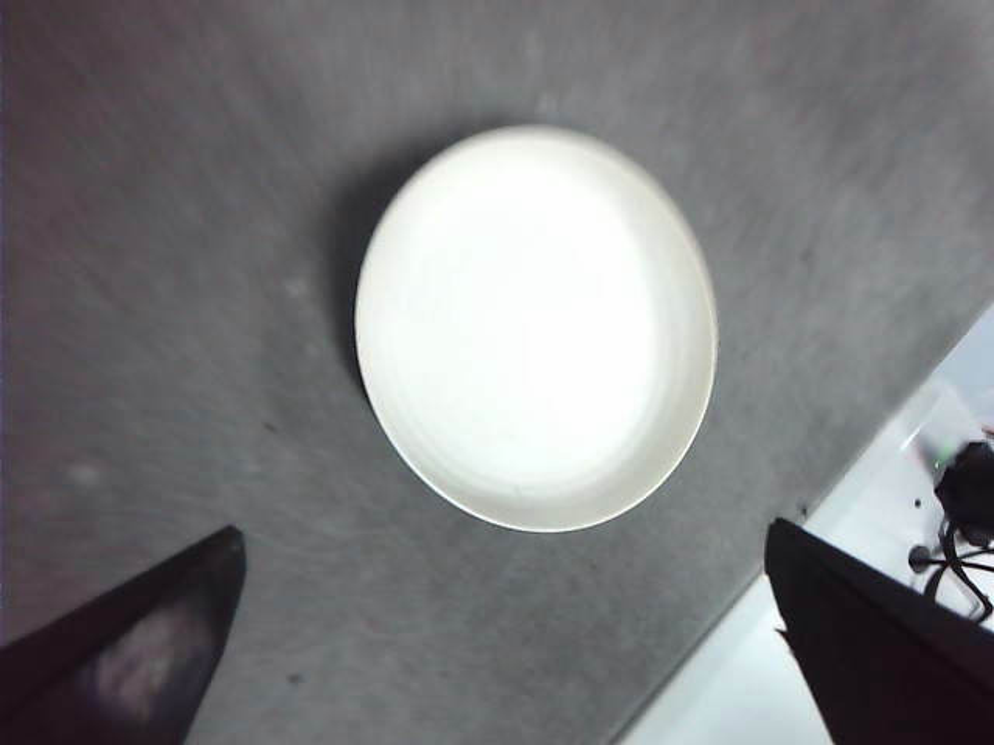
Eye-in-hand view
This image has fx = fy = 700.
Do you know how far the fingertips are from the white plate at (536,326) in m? approximately 0.270 m
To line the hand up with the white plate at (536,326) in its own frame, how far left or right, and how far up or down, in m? 0.014 m to the right, then 0.041 m down
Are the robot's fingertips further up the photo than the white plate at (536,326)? no
